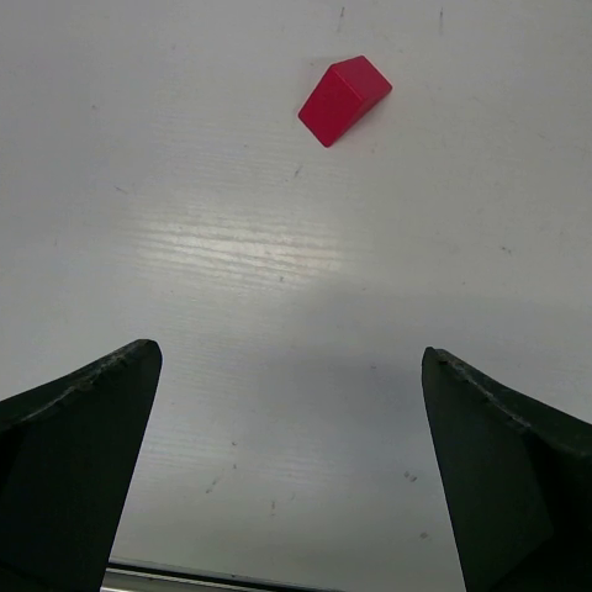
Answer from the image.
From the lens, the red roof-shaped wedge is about 0.281 metres away.
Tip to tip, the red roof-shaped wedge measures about 0.056 metres.
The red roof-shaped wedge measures 0.032 metres across.
